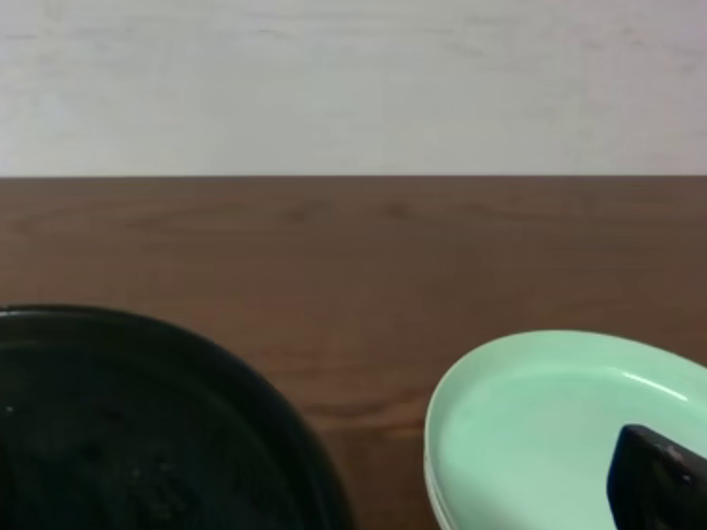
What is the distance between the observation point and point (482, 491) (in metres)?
0.28

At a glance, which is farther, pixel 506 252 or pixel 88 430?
pixel 506 252

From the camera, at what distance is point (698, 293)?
45.2cm

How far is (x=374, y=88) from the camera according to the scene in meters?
0.56

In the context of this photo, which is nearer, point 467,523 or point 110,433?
point 467,523

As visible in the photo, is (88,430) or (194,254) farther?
(194,254)

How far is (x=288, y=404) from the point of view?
1.025 feet

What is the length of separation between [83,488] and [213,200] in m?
0.32

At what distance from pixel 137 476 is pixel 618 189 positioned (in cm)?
51.0

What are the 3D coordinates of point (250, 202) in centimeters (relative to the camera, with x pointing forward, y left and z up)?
(54.6, 9.4, 5.7)

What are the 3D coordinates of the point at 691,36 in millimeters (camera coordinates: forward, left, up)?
(563, -299, 204)

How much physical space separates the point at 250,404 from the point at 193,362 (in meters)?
0.05

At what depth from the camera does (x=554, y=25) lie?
54.7 centimetres

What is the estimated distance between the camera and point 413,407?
1.110ft

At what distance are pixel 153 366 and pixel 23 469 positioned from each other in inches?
3.38

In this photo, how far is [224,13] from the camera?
1.700 feet

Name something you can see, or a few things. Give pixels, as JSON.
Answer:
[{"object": "top plate", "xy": [603, 439]}]

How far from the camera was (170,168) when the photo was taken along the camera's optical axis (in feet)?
1.93
